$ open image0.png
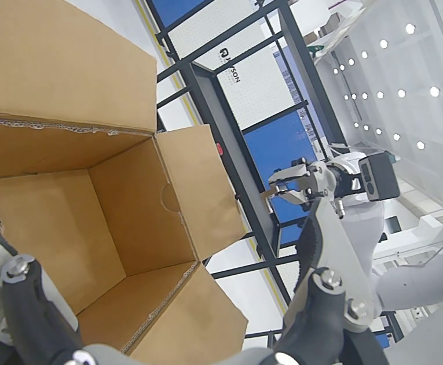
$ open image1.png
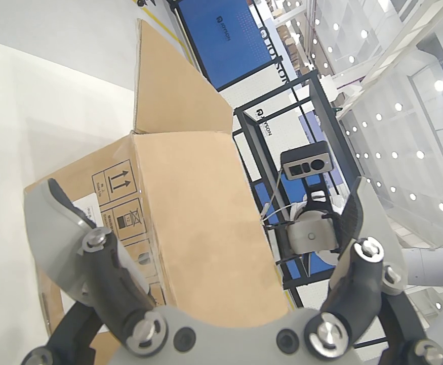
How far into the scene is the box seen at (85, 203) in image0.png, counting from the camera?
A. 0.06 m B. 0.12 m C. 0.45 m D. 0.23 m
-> C. 0.45 m
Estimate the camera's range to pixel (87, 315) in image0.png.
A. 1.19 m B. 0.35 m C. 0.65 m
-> B. 0.35 m
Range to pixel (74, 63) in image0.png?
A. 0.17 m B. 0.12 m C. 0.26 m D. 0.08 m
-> C. 0.26 m
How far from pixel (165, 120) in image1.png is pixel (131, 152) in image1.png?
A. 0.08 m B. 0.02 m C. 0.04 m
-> A. 0.08 m
